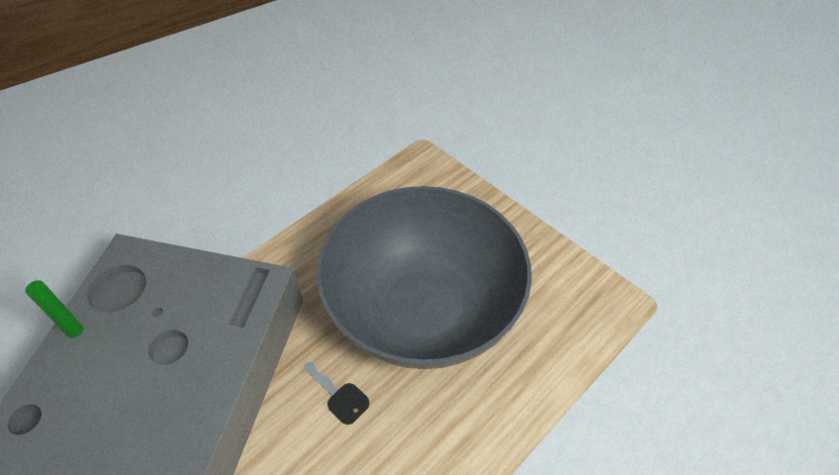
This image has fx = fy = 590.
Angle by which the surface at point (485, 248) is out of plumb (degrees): 35
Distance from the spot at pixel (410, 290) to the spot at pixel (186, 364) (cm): 17
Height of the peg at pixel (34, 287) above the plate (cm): 5
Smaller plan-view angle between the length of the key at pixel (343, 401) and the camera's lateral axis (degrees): 42
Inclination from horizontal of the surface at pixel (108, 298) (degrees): 0
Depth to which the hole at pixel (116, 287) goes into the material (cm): 1
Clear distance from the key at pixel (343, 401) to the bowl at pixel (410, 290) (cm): 3
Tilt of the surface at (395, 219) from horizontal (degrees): 61
